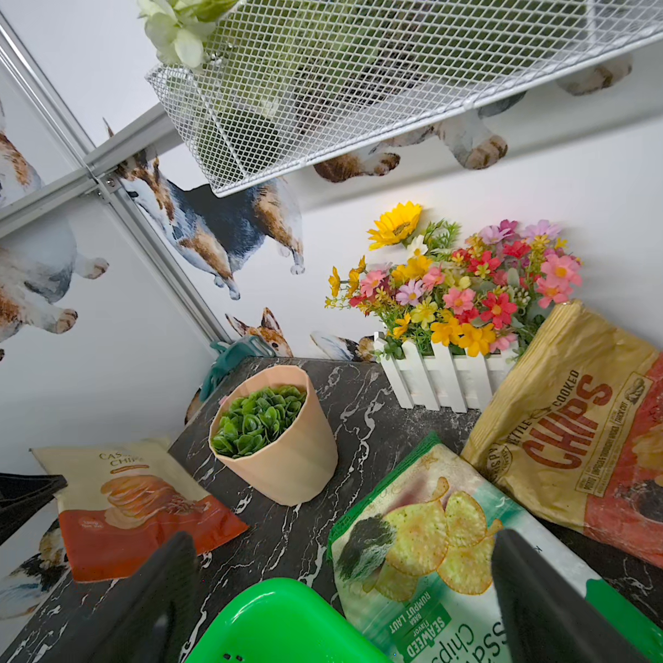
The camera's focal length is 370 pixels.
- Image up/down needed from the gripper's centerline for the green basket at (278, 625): down
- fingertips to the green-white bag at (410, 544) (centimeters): 30.9
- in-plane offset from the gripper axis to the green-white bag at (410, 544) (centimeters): 6.2 to the right and 24.5 down
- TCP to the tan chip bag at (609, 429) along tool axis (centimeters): 23.8
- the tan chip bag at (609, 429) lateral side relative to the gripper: right
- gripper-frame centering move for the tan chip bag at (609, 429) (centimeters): 26.7 to the right and 16.0 down
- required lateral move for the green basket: left
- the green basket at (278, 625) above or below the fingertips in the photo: below
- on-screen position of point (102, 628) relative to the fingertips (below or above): below
